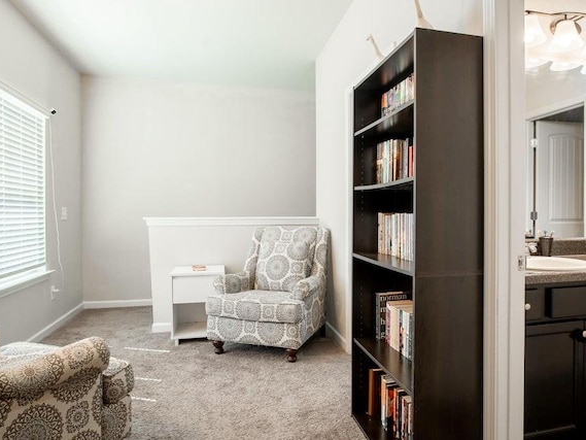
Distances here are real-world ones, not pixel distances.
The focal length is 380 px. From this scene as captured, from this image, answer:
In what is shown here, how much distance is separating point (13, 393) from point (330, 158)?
2714mm

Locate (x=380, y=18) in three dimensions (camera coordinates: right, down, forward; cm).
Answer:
(55, -126, 235)

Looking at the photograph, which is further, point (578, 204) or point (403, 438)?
point (578, 204)

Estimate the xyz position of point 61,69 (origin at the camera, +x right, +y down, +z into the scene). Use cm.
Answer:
(-227, -148, 382)

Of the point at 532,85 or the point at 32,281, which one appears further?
the point at 32,281

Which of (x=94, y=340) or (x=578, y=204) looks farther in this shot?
(x=578, y=204)

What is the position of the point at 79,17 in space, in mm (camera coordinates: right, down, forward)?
(-1689, -1610, 3083)

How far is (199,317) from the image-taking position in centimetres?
356

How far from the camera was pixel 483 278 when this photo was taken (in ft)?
4.70

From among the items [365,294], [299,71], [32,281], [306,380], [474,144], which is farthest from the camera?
[299,71]

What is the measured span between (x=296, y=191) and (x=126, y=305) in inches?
95.1

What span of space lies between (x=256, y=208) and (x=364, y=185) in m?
2.95

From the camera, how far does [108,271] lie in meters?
4.43

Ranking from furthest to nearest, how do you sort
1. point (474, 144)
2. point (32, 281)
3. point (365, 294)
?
point (32, 281)
point (365, 294)
point (474, 144)

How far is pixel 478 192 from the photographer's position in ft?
4.64

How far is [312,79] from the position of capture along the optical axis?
443cm

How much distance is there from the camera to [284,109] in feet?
15.7

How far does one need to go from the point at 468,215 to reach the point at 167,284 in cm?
283

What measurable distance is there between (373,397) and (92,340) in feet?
4.35

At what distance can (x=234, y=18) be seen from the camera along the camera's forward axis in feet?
9.96

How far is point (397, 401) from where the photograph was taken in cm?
171

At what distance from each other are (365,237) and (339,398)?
0.96 metres

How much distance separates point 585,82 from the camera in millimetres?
2172
